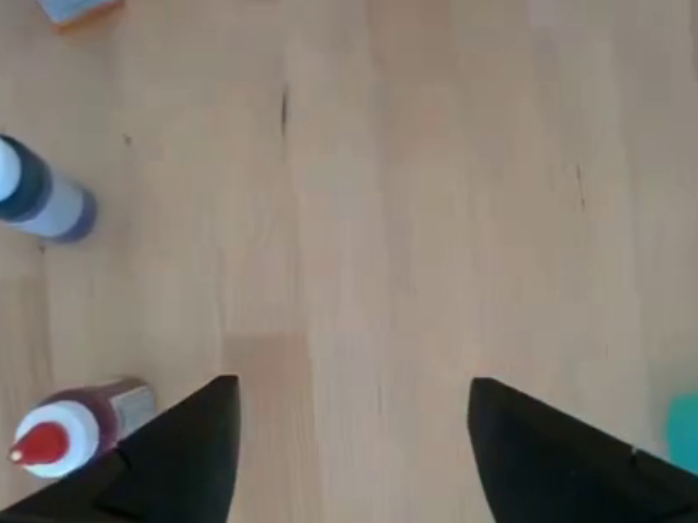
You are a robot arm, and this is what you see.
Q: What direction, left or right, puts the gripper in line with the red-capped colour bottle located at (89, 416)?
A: Left
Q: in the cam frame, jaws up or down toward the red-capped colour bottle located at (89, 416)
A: Down
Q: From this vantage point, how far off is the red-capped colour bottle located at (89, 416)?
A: 0.222 metres
